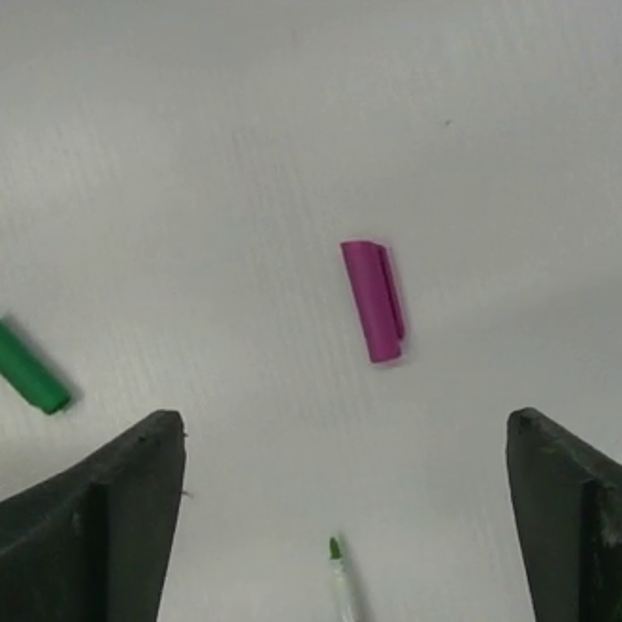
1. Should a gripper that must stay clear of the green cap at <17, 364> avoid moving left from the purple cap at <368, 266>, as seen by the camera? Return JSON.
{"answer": "yes"}
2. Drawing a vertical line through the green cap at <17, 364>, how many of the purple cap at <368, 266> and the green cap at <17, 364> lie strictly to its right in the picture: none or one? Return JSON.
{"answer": "one"}
